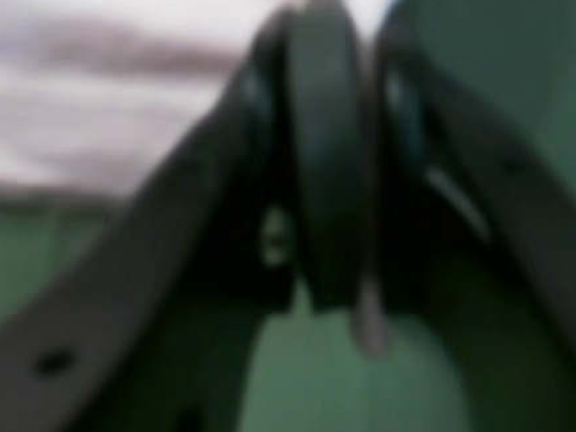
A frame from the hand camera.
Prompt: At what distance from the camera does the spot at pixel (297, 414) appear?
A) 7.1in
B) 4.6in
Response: A) 7.1in

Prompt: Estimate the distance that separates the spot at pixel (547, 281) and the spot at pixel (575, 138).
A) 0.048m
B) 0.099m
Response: B) 0.099m

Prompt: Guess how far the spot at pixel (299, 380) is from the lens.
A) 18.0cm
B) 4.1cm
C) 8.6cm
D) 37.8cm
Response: A) 18.0cm

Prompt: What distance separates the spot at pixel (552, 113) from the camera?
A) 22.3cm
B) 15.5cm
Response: B) 15.5cm

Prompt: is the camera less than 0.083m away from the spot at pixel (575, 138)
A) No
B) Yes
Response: A) No

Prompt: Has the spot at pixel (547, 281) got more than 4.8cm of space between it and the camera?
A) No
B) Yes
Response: B) Yes

